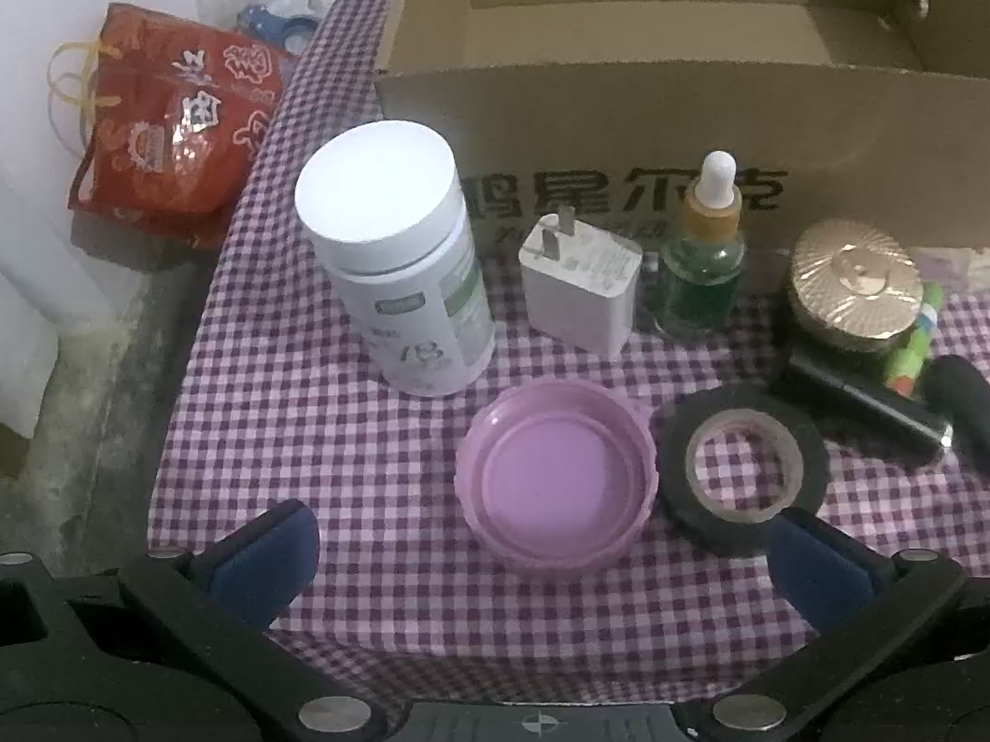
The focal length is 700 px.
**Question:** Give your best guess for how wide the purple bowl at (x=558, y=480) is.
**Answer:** Probably around 3.0 inches.

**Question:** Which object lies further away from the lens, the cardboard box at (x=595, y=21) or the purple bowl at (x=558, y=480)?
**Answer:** Probably the cardboard box.

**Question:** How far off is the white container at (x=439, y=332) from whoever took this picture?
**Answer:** It's about 9.9 inches away.

